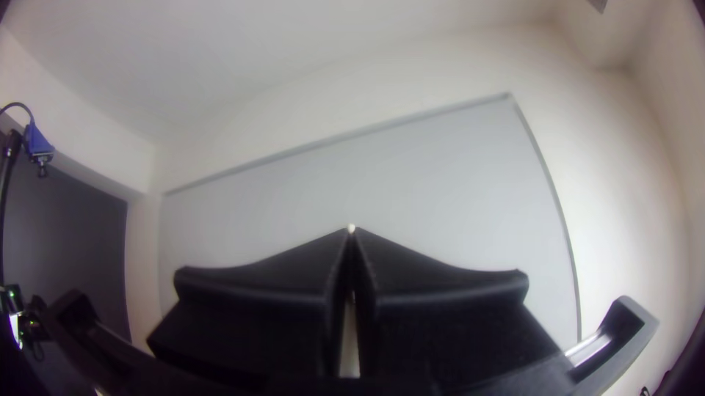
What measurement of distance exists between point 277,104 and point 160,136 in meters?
0.84

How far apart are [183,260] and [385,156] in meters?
1.02

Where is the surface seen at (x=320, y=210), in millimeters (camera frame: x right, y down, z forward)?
(-112, 145, 860)

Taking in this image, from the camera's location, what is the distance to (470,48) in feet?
3.08

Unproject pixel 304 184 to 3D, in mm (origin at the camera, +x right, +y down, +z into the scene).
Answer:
(-178, 59, 910)

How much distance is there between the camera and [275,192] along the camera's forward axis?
93.1cm

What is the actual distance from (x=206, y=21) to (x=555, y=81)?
1449 mm

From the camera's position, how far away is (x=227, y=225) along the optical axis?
0.93 m

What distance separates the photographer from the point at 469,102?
2.789 feet

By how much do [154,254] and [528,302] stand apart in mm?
1692

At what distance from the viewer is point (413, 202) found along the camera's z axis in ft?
2.60

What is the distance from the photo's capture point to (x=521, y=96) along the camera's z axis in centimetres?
80.6

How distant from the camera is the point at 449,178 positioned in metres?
0.79

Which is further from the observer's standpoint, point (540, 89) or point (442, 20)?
point (442, 20)

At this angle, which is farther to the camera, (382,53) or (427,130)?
(382,53)

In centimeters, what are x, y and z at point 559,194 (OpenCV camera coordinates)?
(71.5, 9.2, 65.6)

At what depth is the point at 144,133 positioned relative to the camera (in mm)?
1120

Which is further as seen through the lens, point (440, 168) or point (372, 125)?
point (372, 125)

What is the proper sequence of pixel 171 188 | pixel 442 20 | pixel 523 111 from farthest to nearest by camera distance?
pixel 171 188
pixel 442 20
pixel 523 111

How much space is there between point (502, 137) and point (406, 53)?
53.9cm

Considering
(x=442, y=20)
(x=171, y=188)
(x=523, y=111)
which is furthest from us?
(x=171, y=188)

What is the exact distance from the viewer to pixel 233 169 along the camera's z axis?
3.320 ft

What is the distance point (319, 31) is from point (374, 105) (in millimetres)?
378
